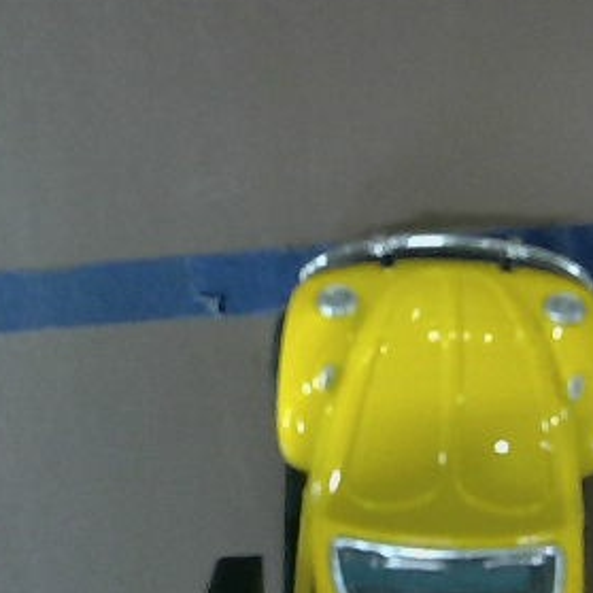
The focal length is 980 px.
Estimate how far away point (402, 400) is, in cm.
14.1
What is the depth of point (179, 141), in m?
0.159
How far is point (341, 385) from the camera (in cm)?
14.3
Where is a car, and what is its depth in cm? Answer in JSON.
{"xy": [447, 428], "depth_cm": 14.0}
